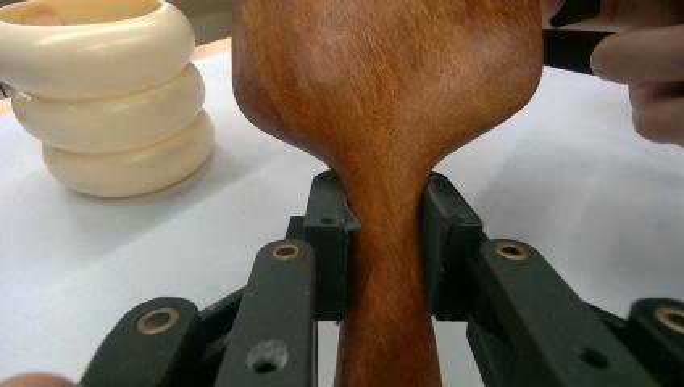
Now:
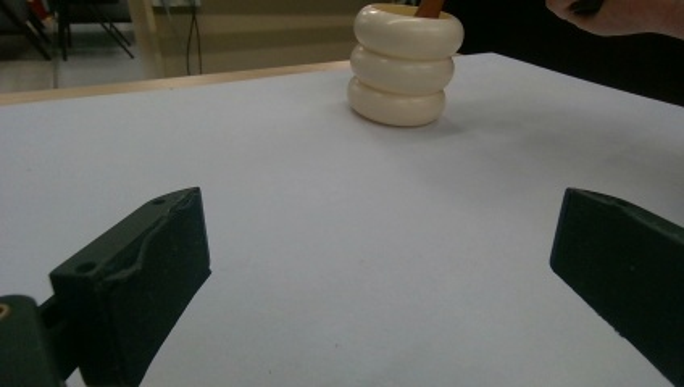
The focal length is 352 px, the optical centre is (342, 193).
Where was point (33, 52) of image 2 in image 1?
out of view
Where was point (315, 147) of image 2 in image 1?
out of view
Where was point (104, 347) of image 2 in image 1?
on the gripper
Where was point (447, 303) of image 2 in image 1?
out of view
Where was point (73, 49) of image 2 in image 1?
out of view
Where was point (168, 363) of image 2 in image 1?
out of view
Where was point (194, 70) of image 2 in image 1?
out of view
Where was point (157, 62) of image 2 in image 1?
out of view
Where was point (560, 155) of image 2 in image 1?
hidden
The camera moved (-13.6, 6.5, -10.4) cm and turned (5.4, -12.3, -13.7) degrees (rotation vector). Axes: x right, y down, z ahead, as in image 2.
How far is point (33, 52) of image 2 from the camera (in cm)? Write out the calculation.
In image 1: out of view, so can't triangulate
Estimated depth ≈ 274.3 cm
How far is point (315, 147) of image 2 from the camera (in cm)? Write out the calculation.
In image 1: out of view, so can't triangulate
Estimated depth ≈ 30.0 cm
